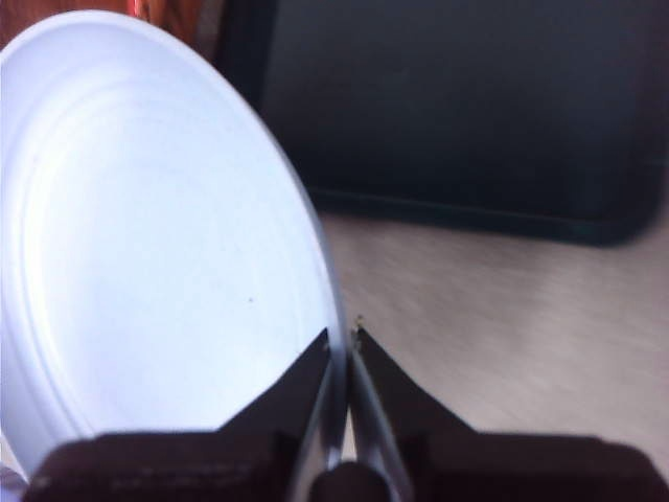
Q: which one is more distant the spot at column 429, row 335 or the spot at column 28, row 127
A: spot at column 429, row 335
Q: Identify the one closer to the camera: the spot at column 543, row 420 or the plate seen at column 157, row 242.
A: plate seen at column 157, row 242
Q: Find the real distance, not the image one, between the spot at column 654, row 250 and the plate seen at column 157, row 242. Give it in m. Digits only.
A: 0.204
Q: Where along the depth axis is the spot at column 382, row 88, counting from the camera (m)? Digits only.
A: 0.268
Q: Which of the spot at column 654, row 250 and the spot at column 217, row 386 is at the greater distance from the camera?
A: spot at column 654, row 250
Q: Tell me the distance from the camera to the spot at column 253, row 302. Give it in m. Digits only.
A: 0.158
